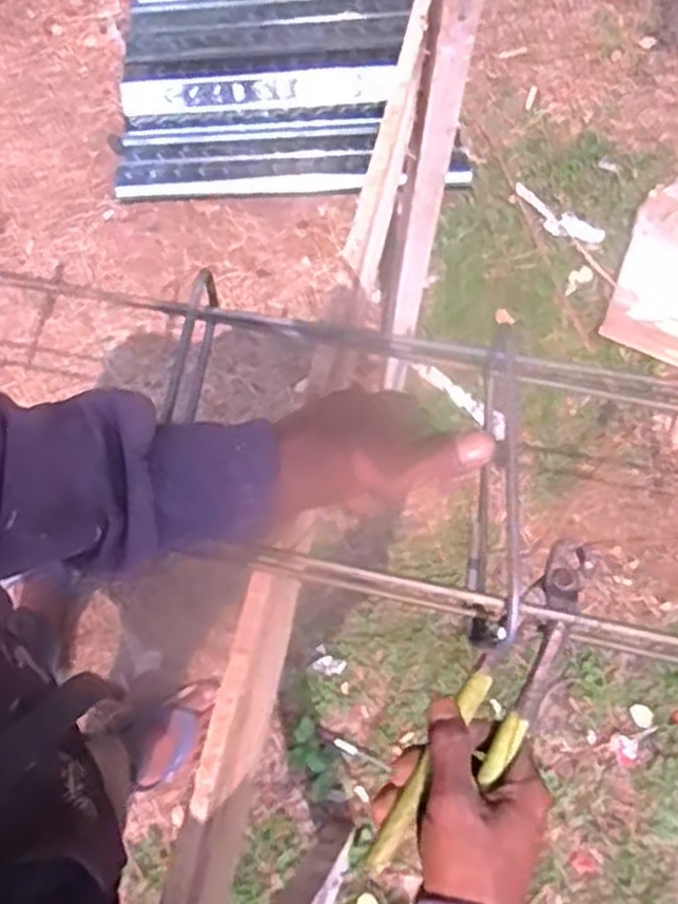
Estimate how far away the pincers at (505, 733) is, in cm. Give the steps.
Edge pixels: (572, 544), (376, 875)
Physical size ≈ 22.4 cm
Size in the image = √((572 - 376)² + (875 - 544)²) = 385 px
Focal length ≈ 840 px
Depth = focal length · physical size / size in the image = 840 · 22.4 / 385 = 48.9 cm
